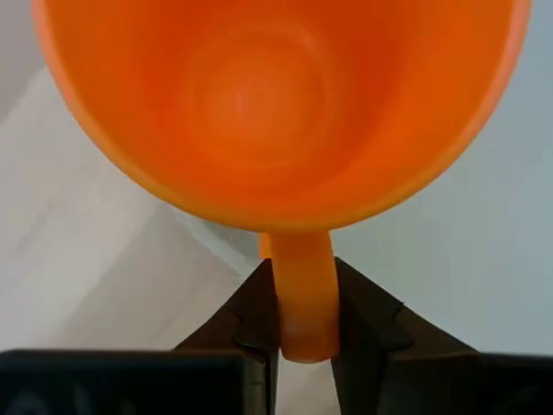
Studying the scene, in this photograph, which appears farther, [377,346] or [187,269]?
[187,269]

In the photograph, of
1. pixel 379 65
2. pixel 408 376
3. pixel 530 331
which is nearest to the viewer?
pixel 408 376

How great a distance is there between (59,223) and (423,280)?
0.228m

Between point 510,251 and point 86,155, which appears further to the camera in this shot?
point 510,251

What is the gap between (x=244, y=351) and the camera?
5.8 centimetres

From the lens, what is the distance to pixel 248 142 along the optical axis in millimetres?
139

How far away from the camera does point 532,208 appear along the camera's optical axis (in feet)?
0.845

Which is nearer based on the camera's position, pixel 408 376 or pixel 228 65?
pixel 408 376

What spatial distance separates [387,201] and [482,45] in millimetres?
36

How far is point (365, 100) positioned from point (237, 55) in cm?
5.3

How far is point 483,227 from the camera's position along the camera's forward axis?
25.3 cm

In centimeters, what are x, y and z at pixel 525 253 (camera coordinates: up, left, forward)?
(-3.1, -16.7, 26.1)

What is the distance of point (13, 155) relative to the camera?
0.197 m

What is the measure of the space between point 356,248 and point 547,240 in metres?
0.136

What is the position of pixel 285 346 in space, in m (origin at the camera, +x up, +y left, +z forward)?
(-0.032, -0.002, 0.086)

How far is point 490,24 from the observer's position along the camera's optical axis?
2.95 inches

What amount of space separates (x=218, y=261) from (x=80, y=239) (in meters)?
0.081

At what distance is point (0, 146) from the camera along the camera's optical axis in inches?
7.71

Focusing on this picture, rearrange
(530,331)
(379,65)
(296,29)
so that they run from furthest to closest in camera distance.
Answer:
(530,331), (296,29), (379,65)

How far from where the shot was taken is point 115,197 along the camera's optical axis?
20.9cm

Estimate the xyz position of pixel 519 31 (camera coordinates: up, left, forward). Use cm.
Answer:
(3.2, -4.5, 7.2)

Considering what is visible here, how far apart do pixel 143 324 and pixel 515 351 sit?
9.88 inches

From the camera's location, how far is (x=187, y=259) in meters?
0.220
